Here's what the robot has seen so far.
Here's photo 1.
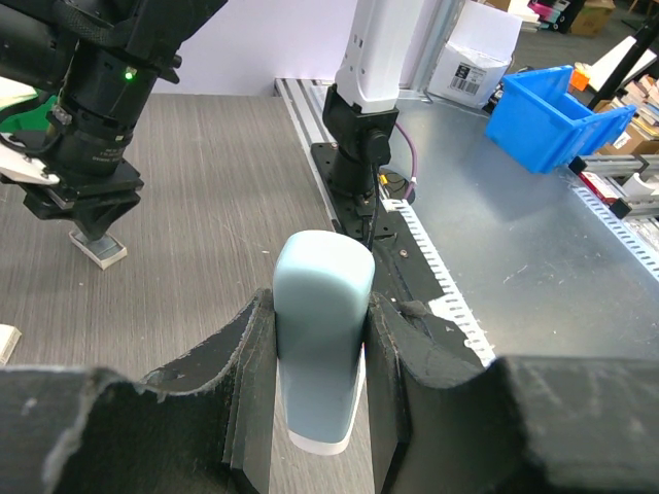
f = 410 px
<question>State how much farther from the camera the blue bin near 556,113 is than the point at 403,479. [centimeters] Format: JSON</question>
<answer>{"estimate_cm": 56.0}</answer>
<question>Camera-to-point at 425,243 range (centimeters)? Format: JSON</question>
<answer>{"estimate_cm": 54.5}</answer>
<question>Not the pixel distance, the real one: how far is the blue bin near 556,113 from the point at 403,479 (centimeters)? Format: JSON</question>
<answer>{"estimate_cm": 70.7}</answer>
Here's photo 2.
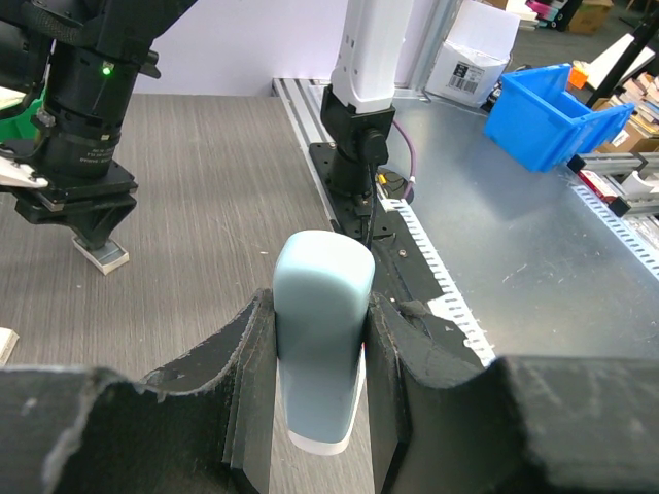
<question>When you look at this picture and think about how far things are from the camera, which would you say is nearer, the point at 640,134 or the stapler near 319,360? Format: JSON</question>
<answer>{"estimate": "stapler near 319,360"}</answer>
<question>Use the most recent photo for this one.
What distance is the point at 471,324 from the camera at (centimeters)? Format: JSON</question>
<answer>{"estimate_cm": 47.0}</answer>
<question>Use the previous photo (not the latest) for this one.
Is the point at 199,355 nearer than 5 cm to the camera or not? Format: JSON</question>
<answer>{"estimate": false}</answer>
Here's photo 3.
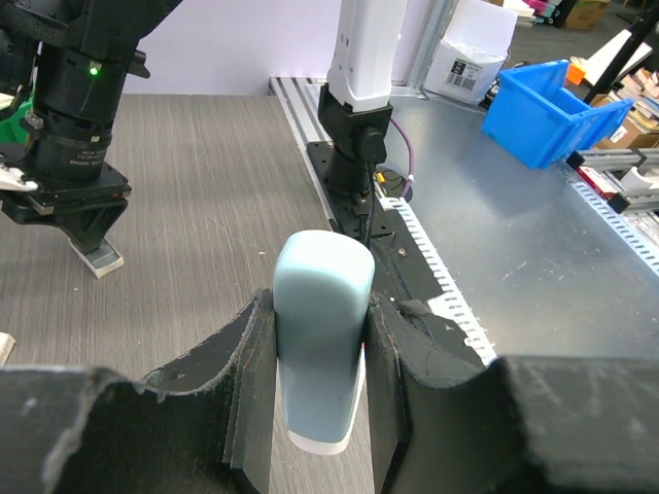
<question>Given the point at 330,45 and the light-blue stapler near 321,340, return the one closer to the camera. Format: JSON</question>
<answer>{"estimate": "light-blue stapler near 321,340"}</answer>
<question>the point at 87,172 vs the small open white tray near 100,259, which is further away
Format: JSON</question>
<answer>{"estimate": "small open white tray near 100,259"}</answer>
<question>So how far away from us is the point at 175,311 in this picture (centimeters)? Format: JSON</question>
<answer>{"estimate_cm": 40.7}</answer>
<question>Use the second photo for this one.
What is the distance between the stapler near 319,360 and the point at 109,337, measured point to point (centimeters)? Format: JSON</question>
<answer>{"estimate_cm": 32.3}</answer>
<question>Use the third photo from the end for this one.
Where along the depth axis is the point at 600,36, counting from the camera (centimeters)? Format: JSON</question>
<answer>{"estimate_cm": 436.6}</answer>
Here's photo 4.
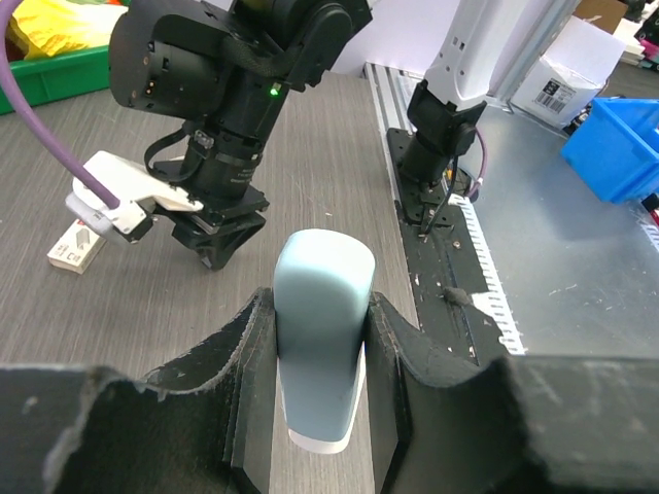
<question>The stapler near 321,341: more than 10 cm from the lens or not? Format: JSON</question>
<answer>{"estimate": true}</answer>
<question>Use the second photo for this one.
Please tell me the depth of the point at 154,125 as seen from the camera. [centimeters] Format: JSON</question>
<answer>{"estimate_cm": 60.0}</answer>
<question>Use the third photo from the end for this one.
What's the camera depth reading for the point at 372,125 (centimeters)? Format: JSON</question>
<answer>{"estimate_cm": 46.6}</answer>
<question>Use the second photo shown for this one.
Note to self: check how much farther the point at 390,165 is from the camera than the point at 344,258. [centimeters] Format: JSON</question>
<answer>{"estimate_cm": 53.9}</answer>
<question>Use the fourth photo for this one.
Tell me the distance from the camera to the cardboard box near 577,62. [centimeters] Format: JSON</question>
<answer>{"estimate_cm": 73.8}</answer>
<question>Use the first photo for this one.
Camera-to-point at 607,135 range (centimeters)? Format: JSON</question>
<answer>{"estimate_cm": 74.2}</answer>
